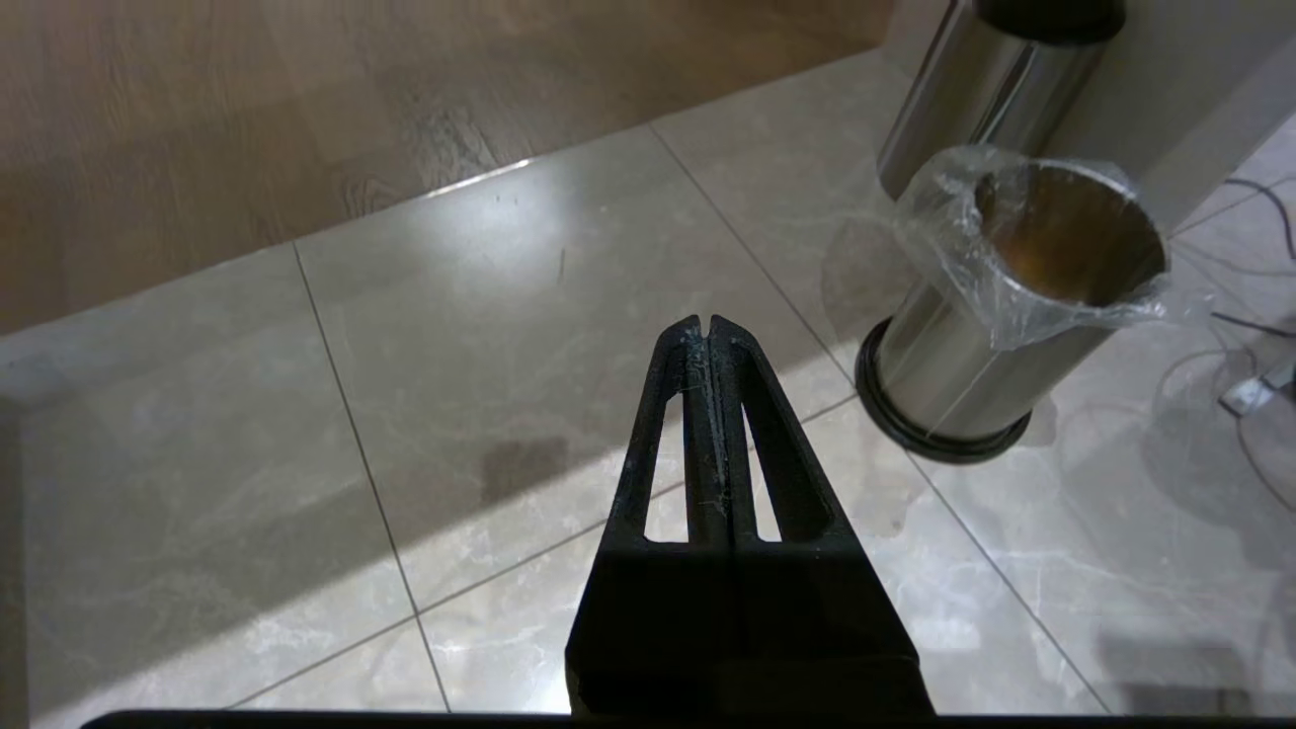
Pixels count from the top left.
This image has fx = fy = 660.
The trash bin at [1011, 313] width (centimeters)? 24.9
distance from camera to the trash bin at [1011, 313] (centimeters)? 57.1
